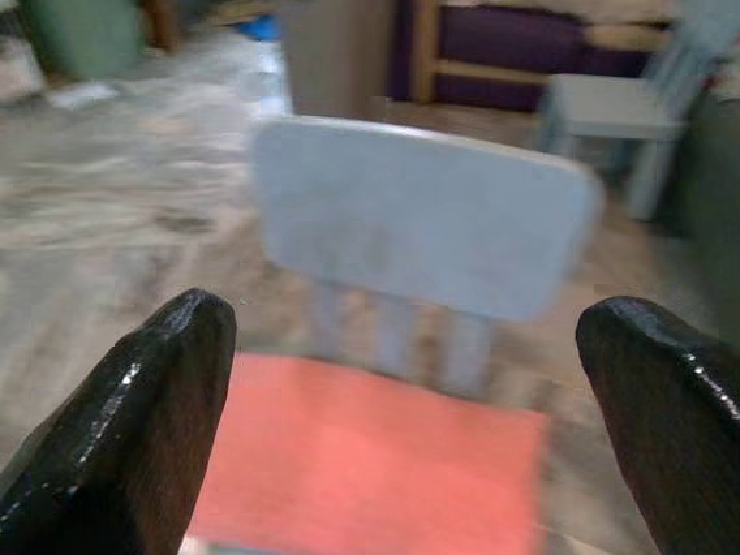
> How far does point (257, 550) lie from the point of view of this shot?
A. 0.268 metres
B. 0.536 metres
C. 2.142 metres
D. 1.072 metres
B
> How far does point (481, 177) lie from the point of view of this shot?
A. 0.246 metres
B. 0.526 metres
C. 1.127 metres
B
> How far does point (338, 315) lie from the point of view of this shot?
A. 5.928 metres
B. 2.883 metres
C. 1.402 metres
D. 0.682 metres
D
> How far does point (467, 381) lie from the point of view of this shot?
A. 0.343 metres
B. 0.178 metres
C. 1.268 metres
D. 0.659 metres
D
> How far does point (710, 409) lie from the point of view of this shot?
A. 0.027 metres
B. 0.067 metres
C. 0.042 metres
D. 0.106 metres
B
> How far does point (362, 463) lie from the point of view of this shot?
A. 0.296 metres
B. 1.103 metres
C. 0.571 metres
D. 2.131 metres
C
